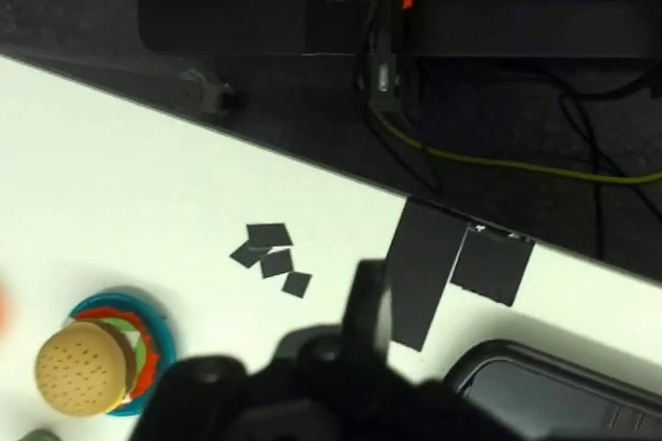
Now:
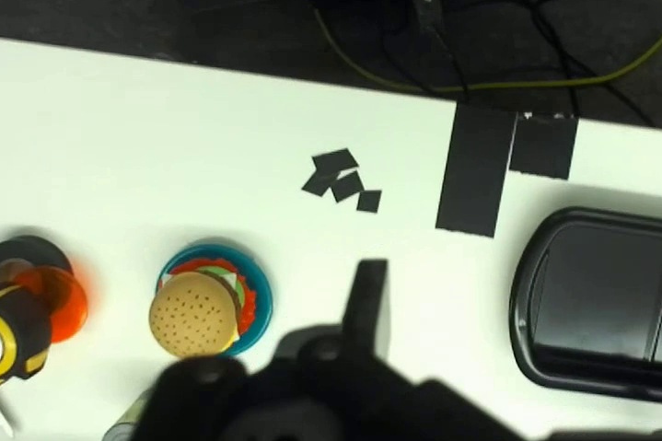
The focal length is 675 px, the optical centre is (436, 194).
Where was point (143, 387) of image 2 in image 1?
[27, 426]
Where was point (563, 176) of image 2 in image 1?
[508, 302]
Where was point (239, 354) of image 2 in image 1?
[132, 415]
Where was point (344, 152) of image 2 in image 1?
[280, 227]
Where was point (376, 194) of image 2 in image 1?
[305, 278]
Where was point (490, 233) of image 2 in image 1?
[417, 346]
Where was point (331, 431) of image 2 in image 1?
on the gripper
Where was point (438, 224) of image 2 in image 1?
hidden
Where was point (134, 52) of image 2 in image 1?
[174, 67]
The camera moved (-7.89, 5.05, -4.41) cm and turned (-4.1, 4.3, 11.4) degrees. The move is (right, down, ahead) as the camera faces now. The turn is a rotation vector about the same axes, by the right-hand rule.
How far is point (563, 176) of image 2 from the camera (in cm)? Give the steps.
In image 1: (508, 302)
Lens distortion: small
Corrected for the turn = (508, 302) rotated by (4.1, -4.3, -11.4) degrees = (472, 242)
Disparity in x = 472 - 563 = -91 px
Pixels from centre = 472 - 436 = 36 px
Depth = (focal length * move right - pixels from centre * move ahead) / disparity = (675 * (-7.89) - 36 * (-4.41)) / (-91) = (-5325.75 - (-158.76)) / (-91) = -5166.99 / (-91) = 56.8 cm
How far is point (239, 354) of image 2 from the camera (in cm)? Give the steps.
In image 1: (132, 415)
Lens distortion: small
Corrected for the turn = (132, 415) rotated by (4.1, -4.3, -11.4) degrees = (124, 430)
Disparity in x = 124 - 239 = -115 px
Pixels from centre = 124 - 436 = -312 px
Depth = (focal length * move right - pixels from centre * move ahead) / disparity = (675 * (-7.89) - (-312) * (-4.41)) / (-115) = (-5325.75 - 1375.92) / (-115) = -6701.67 / (-115) = 58.3 cm
